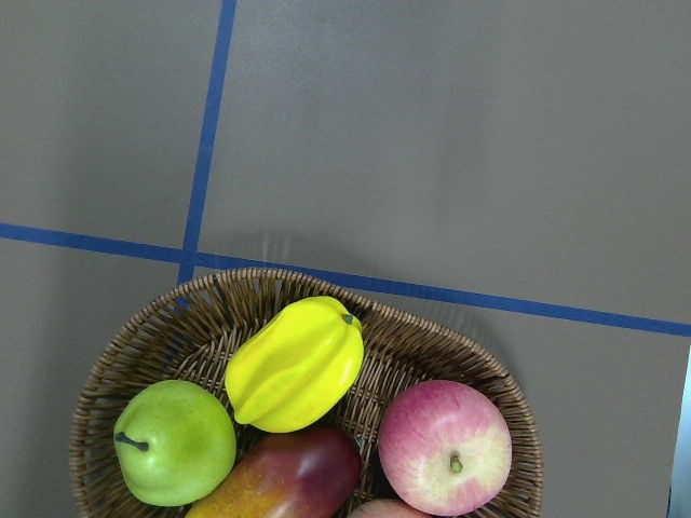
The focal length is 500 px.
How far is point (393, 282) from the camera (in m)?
0.37
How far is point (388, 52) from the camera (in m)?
0.37
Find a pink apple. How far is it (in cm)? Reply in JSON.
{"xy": [445, 445], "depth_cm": 29.1}
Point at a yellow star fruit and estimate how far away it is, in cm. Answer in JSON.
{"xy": [294, 362], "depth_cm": 28.9}
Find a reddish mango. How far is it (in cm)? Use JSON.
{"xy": [293, 475], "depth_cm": 30.3}
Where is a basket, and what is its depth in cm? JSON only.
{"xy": [275, 283], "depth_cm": 32.6}
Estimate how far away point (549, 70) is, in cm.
38.8
